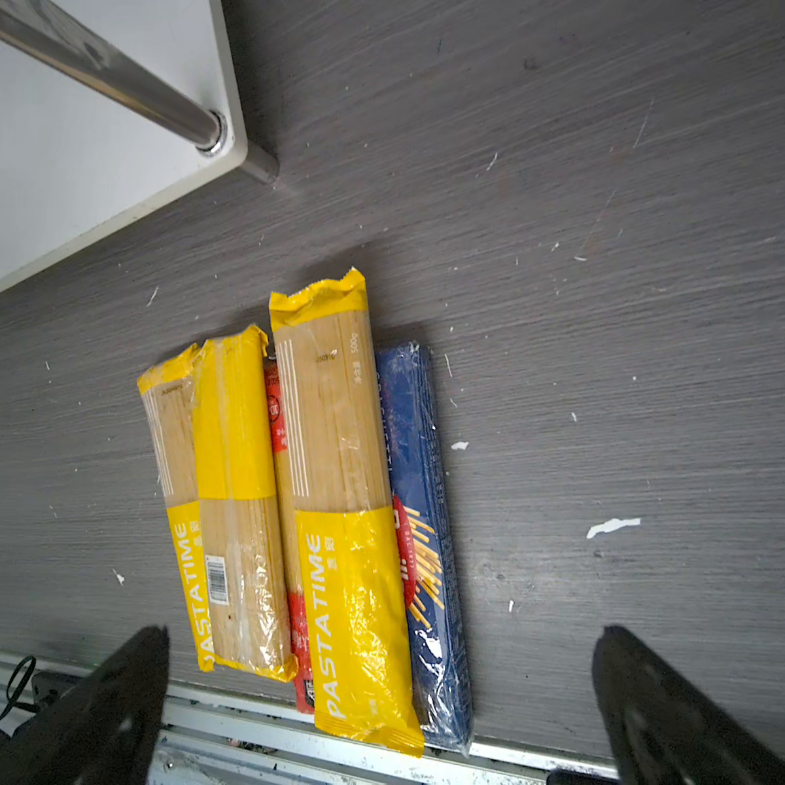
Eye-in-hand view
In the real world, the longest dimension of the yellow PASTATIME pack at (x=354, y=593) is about 15.7 centimetres.
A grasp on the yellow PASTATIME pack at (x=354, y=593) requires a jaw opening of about 7.3 centimetres.
